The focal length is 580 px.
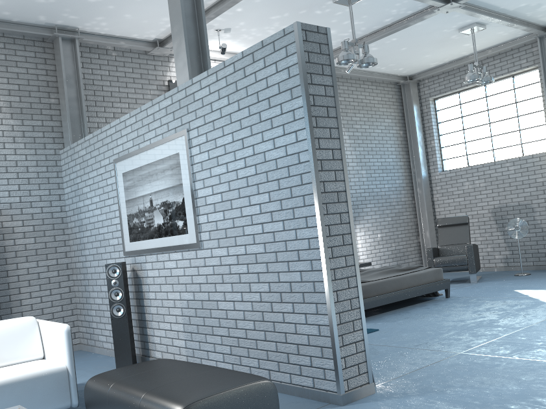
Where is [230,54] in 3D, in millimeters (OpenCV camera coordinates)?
(-651, -2293, 8873)

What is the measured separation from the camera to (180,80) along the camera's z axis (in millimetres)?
4981

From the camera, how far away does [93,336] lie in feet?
22.2

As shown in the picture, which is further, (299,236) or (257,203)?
(257,203)

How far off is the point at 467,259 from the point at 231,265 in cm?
589

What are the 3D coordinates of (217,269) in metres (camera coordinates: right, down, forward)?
(-0.45, 0.53, 4.66)

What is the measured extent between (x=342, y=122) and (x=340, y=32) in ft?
7.62

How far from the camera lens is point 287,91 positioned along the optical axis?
3.89 metres

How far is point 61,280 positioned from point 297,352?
4161 millimetres

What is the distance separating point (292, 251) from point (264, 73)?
4.14ft

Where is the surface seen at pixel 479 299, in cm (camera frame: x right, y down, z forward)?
(267, 123, 741)

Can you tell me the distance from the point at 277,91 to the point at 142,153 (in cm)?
203

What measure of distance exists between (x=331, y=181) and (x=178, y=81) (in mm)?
1934

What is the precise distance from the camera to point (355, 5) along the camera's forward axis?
7.60m

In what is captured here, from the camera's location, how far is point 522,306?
655 cm

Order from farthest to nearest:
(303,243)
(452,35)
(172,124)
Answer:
(452,35)
(172,124)
(303,243)

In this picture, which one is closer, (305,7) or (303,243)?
(303,243)

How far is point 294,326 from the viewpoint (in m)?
3.97

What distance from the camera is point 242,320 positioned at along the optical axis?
4.43 meters

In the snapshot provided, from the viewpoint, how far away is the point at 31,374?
13.1ft

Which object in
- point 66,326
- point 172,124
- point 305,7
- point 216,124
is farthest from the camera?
point 305,7

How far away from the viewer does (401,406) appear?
3503mm

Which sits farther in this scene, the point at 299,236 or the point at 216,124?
the point at 216,124
